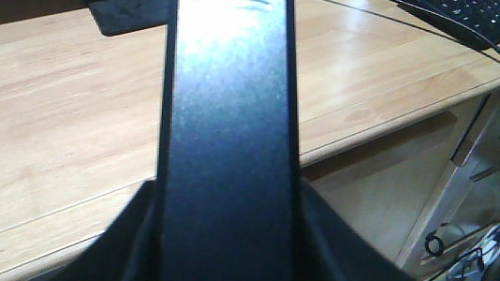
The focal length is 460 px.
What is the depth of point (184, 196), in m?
0.10
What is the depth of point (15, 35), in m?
0.64
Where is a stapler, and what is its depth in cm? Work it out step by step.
Pixel: (228, 78)
Edges: (160, 138), (297, 138)
Size in pixels = 297 − 160 = 137 px
True size ≈ 3.0 cm
Depth = focal length × true size / size in pixels = 460 × 3.0 / 137 = 10.1 cm
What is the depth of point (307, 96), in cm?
56.2
